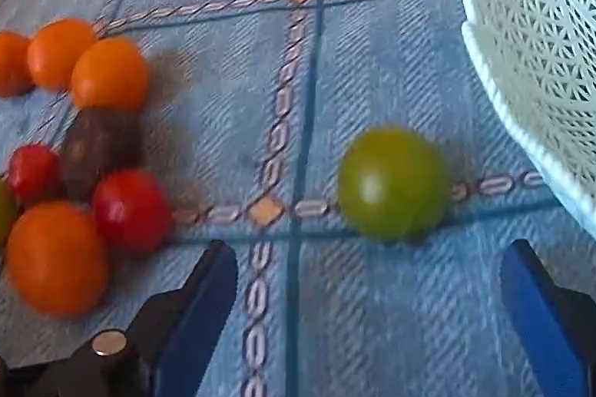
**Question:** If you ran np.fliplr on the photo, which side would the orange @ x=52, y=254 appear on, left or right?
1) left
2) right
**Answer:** 2

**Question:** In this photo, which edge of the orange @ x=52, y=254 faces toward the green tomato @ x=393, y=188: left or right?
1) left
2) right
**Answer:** 2

